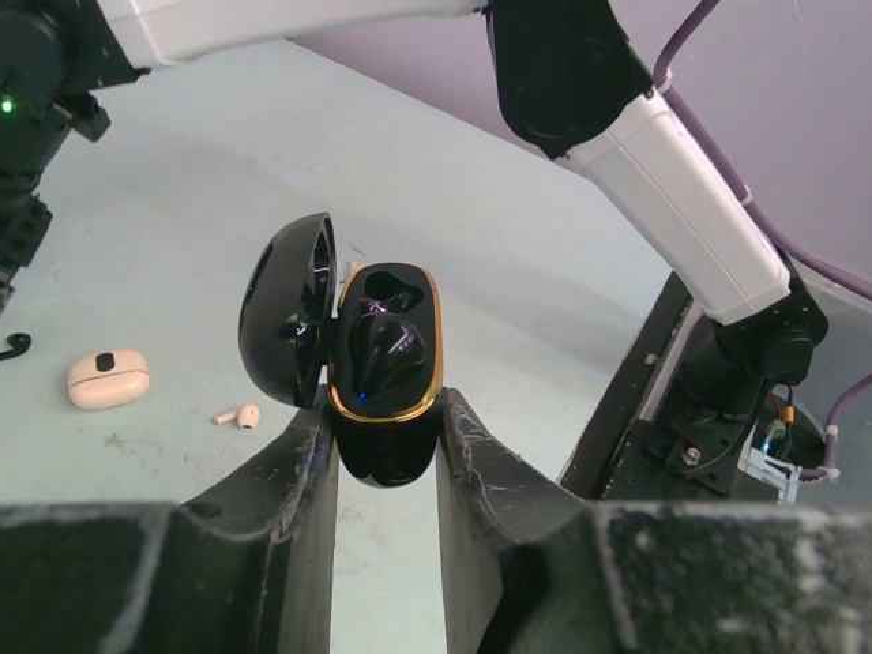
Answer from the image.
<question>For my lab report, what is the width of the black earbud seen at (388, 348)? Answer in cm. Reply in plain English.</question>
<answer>Edge to edge, the black earbud seen at (388, 348) spans 1.5 centimetres.</answer>
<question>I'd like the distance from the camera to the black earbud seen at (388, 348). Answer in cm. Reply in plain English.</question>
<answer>The black earbud seen at (388, 348) appears at a camera distance of 11.4 centimetres.</answer>
